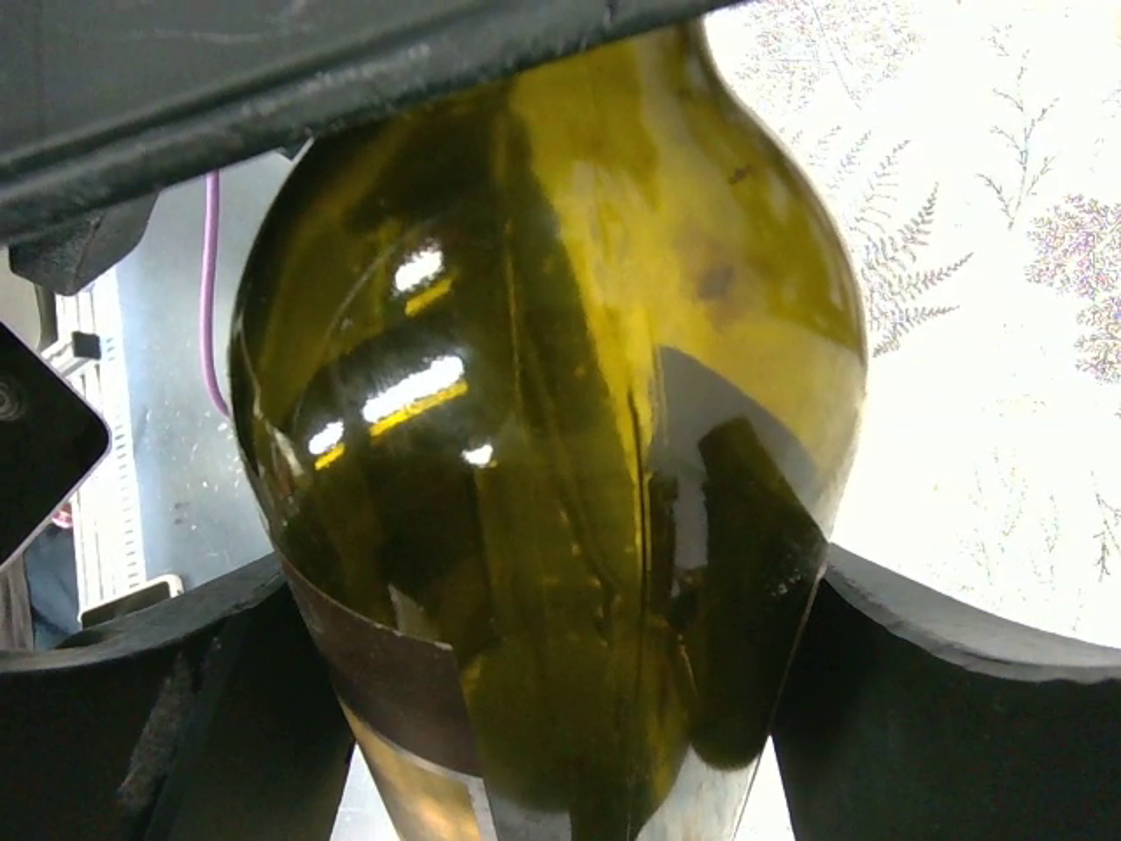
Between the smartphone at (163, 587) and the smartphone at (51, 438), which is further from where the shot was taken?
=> the smartphone at (163, 587)
